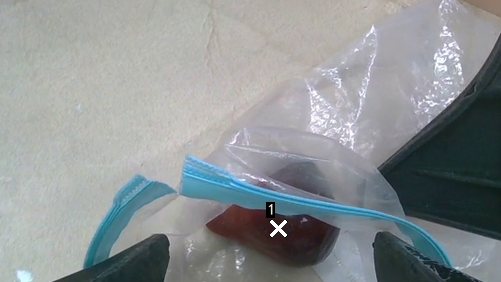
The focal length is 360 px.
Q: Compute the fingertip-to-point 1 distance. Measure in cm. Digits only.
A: 1.6
